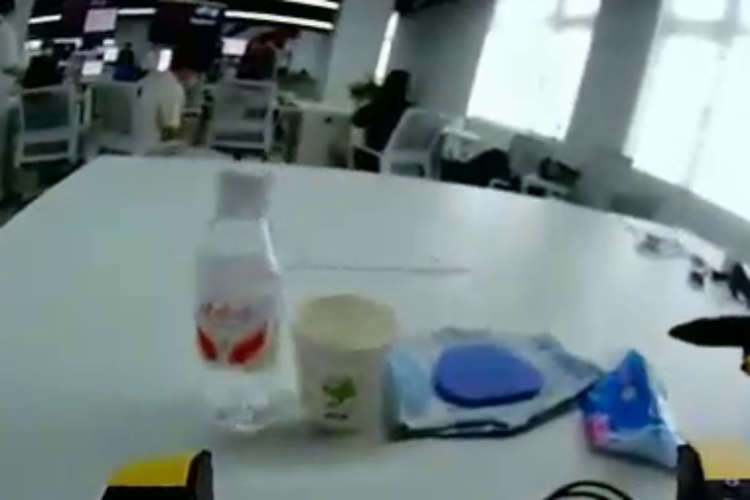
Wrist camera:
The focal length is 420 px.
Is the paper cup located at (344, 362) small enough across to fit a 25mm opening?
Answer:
No
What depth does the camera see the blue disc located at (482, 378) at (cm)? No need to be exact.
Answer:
Looks like 37cm.
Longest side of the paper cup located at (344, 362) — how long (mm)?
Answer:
Approximately 101mm.
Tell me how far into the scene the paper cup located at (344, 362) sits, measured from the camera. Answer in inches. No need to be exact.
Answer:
About 10in.
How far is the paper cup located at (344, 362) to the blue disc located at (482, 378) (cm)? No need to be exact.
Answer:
Straight line: 16cm.
